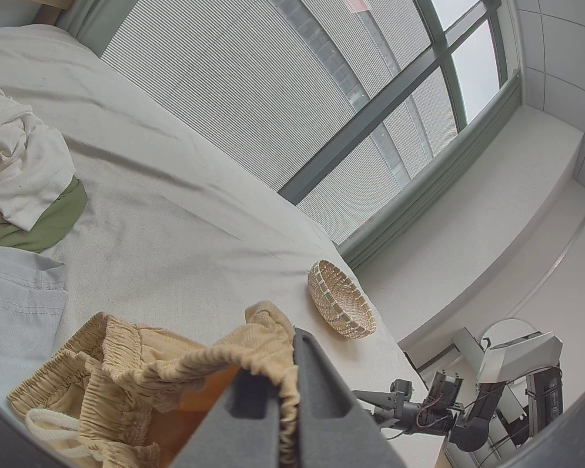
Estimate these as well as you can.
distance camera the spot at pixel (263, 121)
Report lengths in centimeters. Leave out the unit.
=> 118.3
